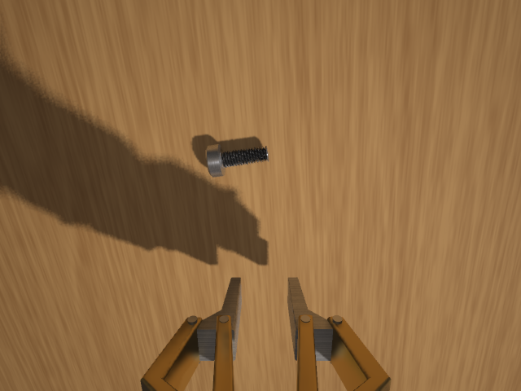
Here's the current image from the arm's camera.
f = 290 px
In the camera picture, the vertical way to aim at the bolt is up.
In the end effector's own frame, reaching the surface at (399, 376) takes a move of 11.0cm to the right, 10.1cm down and 2.9cm forward.
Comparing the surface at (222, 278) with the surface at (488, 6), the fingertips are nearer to the surface at (222, 278).
